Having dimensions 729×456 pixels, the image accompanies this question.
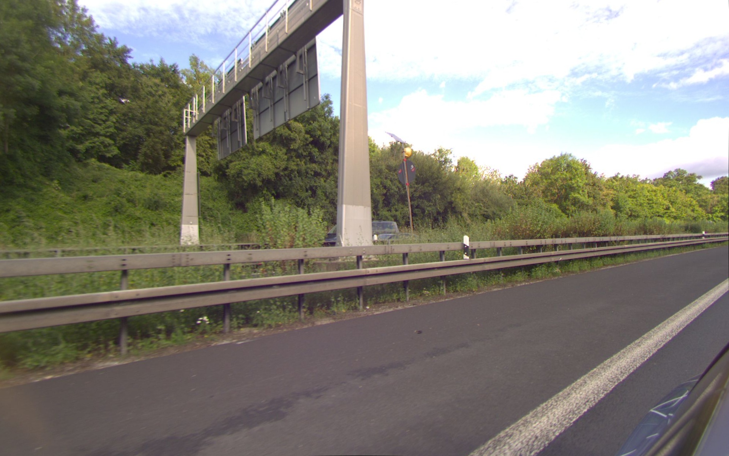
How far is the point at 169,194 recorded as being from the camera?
94.7 feet

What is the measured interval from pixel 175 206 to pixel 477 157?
2456 inches

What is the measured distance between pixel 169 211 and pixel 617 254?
25964 millimetres

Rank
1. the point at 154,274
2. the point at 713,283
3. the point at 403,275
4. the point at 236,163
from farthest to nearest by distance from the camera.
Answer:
the point at 236,163
the point at 713,283
the point at 403,275
the point at 154,274

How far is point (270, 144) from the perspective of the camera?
27.8 m

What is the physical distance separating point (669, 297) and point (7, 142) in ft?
98.4

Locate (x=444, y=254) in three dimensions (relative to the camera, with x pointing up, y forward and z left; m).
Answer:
(-0.73, 9.26, -2.09)

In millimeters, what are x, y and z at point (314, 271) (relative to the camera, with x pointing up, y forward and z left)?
(-857, 7037, 834)

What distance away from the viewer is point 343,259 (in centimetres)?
843

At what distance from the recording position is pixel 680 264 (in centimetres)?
1507

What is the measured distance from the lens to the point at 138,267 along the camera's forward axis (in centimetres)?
479

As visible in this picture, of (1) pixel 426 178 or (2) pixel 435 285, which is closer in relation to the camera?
(2) pixel 435 285

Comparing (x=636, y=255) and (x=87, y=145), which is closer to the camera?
(x=636, y=255)

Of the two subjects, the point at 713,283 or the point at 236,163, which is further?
the point at 236,163

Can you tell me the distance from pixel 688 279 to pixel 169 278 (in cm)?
1336

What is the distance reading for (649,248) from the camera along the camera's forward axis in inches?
832

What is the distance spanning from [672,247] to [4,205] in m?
39.3

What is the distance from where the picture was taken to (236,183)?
3050 centimetres

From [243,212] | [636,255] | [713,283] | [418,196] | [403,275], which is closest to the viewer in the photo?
[403,275]

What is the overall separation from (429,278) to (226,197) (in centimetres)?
2436

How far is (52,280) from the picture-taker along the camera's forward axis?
226 inches

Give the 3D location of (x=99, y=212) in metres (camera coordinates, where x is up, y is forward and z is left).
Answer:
(0.64, 22.19, 15.31)

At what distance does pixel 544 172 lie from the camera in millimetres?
63966
